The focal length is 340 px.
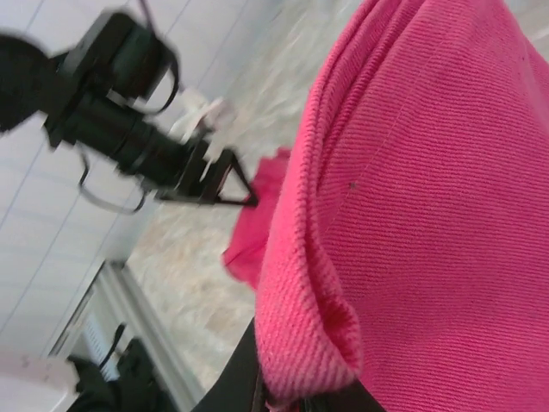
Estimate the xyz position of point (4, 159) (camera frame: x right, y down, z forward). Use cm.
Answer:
(-42.6, -7.4, 53.5)

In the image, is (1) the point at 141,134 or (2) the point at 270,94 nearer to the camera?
(1) the point at 141,134

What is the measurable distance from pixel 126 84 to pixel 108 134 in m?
0.05

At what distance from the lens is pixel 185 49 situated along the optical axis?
630 mm

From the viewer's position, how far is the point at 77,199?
24.82 inches

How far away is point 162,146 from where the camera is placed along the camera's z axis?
13.61 inches

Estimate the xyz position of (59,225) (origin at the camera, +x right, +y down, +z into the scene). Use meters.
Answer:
(-0.400, 0.036, 0.631)

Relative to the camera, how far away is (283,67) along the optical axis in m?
0.57

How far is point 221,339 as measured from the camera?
1.553ft

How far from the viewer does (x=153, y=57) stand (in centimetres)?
31.6

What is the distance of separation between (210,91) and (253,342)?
2.265ft

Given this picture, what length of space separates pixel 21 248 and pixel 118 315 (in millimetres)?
210

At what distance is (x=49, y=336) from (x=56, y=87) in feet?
2.17

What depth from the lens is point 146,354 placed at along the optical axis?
54.1 cm

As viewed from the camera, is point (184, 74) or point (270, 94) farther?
point (184, 74)

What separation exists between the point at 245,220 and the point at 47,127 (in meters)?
0.23

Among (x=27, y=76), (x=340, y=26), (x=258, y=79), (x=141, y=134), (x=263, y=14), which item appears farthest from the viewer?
(x=263, y=14)

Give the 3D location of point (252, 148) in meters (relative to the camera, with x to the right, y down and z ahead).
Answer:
(-0.036, -0.094, 0.556)

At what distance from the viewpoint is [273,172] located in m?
0.45

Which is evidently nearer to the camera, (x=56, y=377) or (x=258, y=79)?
(x=56, y=377)

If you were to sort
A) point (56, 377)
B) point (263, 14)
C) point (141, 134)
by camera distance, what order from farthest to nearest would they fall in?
point (263, 14), point (56, 377), point (141, 134)

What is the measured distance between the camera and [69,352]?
27.35 inches

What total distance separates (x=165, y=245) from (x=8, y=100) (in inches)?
15.64
